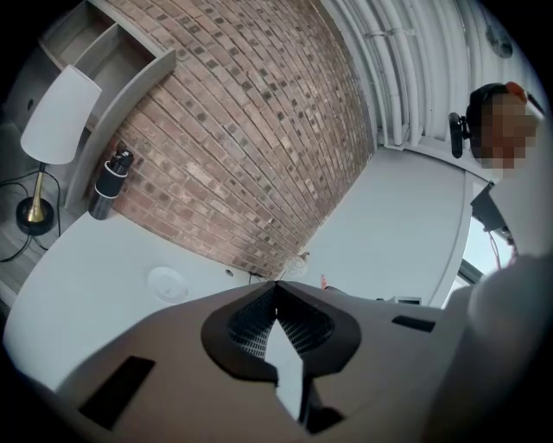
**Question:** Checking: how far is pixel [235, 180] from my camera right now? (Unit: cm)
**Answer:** about 58.7 cm

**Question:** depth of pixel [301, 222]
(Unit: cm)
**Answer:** about 100.5 cm

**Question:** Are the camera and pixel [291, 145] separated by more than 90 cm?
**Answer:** nope

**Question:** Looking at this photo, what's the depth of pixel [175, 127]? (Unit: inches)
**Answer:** about 14.1 in

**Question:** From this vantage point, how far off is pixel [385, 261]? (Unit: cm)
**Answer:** about 82.3 cm

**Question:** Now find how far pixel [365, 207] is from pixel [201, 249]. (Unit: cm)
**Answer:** about 134.9 cm

